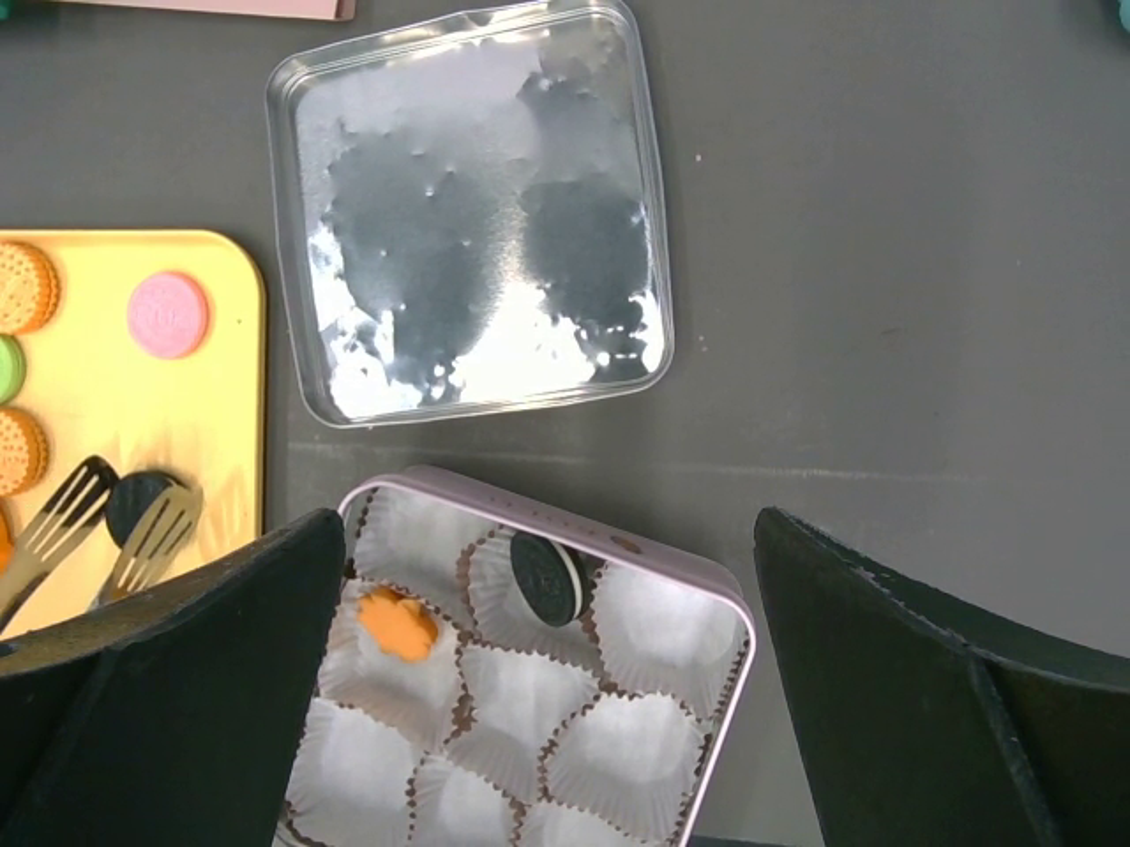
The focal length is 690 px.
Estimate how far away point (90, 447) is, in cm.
37.1
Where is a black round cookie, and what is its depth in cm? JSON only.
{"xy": [548, 576], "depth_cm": 30.5}
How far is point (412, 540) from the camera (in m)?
0.339
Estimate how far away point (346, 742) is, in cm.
34.5
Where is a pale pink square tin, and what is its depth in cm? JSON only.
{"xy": [745, 659], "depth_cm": 27.2}
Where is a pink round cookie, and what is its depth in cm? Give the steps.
Pixel: (168, 313)
Opposite edges: (168, 272), (168, 359)
Size in pixels = 359 - 272 = 87 px
Real size ~ 4.5 cm
Depth = focal length * real size / size in pixels = 690 * 4.5 / 87 = 35.7 cm
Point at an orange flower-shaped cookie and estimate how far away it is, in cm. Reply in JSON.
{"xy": [398, 620], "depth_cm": 32.1}
